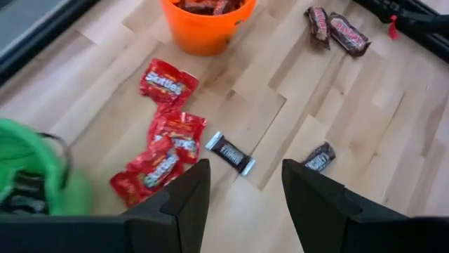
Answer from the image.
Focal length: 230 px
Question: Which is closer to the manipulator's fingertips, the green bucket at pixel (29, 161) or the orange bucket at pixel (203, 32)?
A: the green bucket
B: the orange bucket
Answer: B

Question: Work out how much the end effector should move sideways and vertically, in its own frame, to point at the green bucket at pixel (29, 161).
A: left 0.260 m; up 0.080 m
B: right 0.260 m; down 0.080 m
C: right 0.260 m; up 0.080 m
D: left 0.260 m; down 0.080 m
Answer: D

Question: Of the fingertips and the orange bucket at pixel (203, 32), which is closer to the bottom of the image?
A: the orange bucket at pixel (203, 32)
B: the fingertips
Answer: B

